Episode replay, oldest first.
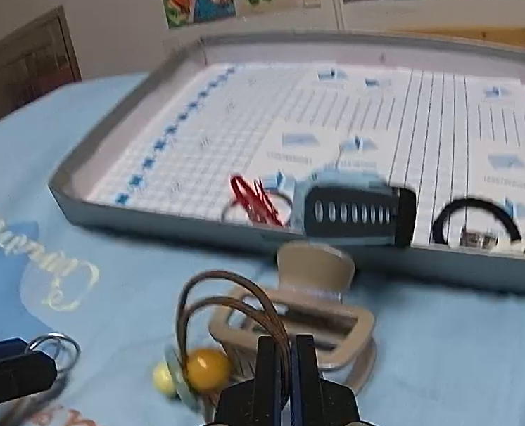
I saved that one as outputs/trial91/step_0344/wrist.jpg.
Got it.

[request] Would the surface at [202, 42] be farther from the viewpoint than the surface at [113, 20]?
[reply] no
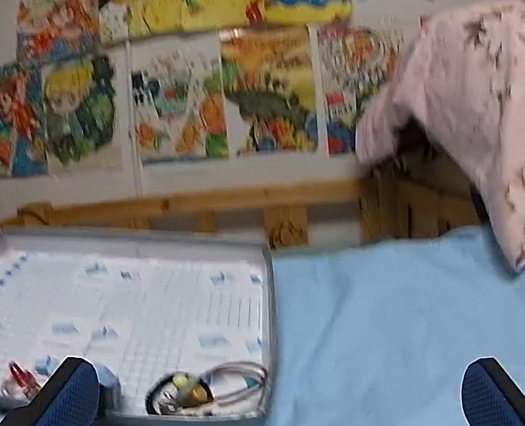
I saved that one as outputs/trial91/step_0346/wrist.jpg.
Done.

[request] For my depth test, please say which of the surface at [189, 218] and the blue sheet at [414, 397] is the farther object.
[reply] the surface at [189, 218]
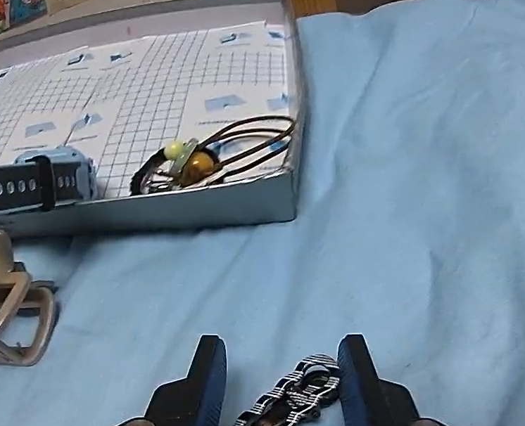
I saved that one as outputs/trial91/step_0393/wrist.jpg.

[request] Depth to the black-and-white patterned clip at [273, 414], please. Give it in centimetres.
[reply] roughly 10.4 cm
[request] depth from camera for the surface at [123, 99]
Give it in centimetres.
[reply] roughly 30.9 cm
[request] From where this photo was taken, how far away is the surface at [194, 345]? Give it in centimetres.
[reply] roughly 14.3 cm
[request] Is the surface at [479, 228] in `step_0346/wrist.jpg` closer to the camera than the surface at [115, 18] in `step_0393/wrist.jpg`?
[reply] no
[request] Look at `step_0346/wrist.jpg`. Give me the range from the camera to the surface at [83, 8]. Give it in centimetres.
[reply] roughly 116.7 cm
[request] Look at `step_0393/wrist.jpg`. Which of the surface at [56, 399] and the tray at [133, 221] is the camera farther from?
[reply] the tray at [133, 221]
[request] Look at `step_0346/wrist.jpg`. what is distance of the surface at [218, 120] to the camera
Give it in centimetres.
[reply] roughly 122.2 cm
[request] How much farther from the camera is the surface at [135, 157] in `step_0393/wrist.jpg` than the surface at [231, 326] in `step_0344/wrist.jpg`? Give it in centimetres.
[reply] 10.5 cm
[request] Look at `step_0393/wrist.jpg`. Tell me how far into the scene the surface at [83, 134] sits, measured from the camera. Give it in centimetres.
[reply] roughly 28.7 cm
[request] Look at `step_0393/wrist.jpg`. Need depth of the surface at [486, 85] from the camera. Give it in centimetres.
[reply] roughly 21.4 cm
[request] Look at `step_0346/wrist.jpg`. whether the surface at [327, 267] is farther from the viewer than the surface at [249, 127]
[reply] no
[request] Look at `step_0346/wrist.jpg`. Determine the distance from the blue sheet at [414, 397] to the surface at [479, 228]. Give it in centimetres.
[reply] roughly 31.3 cm
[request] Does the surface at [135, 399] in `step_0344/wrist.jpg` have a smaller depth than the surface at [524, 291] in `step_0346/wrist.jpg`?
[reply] yes
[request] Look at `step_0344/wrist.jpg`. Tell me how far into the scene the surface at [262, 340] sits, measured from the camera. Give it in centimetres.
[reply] roughly 11.8 cm
